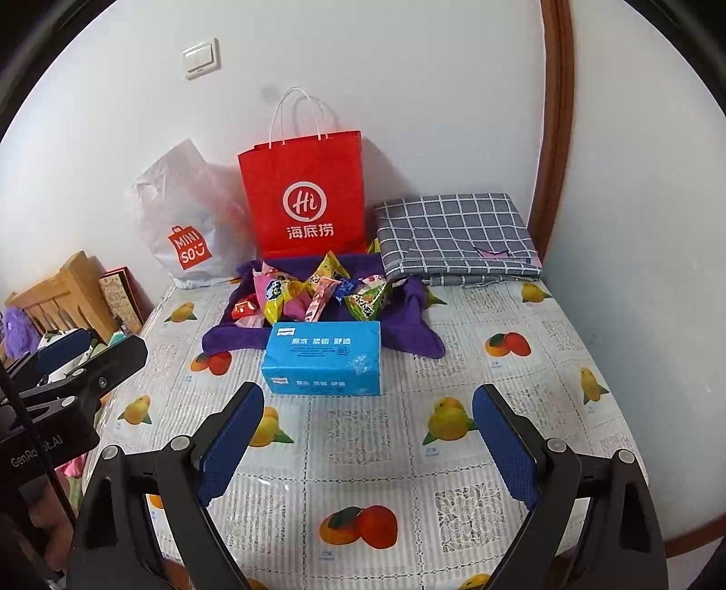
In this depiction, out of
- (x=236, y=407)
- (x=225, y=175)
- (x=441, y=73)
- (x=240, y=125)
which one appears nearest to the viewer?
(x=236, y=407)

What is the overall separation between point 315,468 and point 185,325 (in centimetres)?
39.3

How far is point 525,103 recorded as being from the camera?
1.457 feet

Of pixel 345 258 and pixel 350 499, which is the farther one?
pixel 345 258

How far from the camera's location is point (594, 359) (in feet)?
1.604

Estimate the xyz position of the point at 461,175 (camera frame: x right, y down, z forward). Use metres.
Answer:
(0.220, -0.316, 0.582)

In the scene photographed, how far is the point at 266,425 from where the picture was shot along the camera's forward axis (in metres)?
0.328

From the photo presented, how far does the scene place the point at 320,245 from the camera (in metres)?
0.558

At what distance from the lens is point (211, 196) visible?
0.457m

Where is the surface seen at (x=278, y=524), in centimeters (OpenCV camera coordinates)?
(-10.0, 24.0, 23.0)

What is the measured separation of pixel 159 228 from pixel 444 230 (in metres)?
0.620

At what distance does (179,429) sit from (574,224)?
88.7 centimetres

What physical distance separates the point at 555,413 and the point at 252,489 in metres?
0.405

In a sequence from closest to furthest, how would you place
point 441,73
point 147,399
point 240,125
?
point 147,399, point 441,73, point 240,125

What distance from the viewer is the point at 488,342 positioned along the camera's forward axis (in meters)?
0.416

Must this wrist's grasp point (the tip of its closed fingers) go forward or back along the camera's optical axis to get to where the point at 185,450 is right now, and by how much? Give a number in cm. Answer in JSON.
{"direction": "back", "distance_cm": 6.7}

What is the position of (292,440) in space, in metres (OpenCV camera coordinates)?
(-0.095, 0.165, 0.314)

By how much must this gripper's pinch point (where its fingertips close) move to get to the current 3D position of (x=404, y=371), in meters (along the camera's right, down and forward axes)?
(0.051, 0.052, 0.260)

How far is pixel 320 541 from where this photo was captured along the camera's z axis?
0.219m

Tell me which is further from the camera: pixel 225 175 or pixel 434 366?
pixel 225 175

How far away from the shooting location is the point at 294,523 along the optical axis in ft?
0.765

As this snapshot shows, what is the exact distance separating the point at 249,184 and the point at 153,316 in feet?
1.222

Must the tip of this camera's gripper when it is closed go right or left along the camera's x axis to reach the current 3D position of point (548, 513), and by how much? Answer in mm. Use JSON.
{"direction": "right", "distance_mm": 42}

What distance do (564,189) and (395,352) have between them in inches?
23.10

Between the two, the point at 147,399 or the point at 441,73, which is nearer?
the point at 147,399

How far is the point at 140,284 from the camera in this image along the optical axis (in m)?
0.710

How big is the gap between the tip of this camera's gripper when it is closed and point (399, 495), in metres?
0.216
